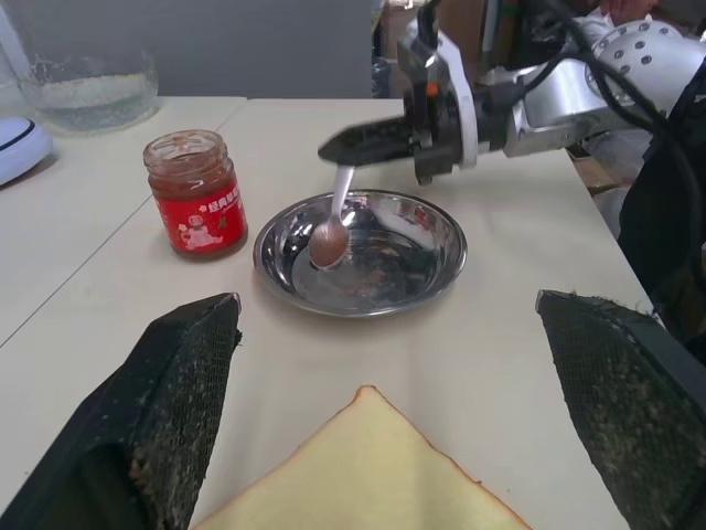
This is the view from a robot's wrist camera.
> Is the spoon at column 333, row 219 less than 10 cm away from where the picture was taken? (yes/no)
no
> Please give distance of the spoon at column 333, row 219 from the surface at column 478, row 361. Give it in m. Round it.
0.15 m
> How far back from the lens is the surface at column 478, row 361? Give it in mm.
236 mm
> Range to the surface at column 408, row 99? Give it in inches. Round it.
12 in
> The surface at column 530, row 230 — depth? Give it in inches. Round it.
13 in
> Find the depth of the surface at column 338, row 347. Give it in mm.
248 mm
